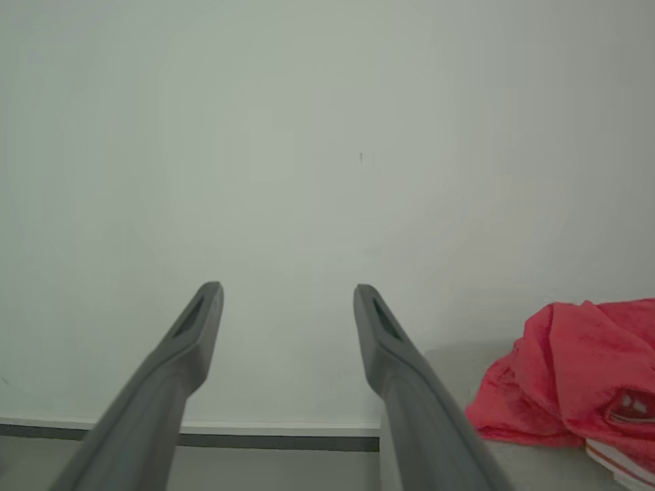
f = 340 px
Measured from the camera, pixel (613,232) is 0.543 meters away.
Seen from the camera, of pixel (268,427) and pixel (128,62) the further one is pixel (268,427).
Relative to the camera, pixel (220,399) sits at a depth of 0.675 meters.
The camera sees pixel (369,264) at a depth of 0.579 meters.
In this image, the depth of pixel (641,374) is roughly 0.232 meters.
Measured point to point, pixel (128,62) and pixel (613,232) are 0.793 meters apart.
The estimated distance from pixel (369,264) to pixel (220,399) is 0.436 meters.
